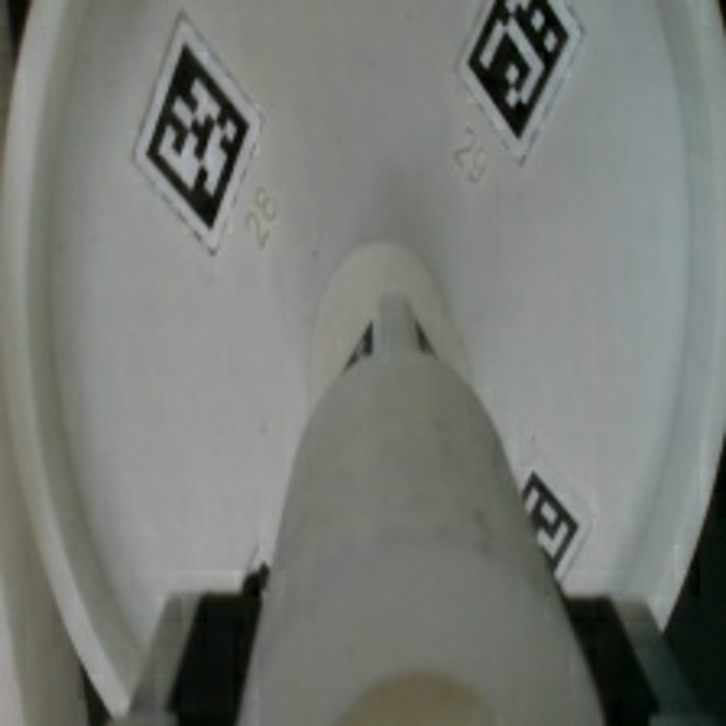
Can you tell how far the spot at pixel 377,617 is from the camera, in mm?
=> approx. 61 mm
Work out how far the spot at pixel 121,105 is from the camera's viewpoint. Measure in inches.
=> approx. 5.3 in
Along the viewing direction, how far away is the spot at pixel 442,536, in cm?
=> approx. 6.3 cm
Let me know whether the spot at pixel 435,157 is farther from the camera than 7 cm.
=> yes
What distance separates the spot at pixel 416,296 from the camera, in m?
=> approx. 0.148 m
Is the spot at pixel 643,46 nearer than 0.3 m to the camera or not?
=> yes
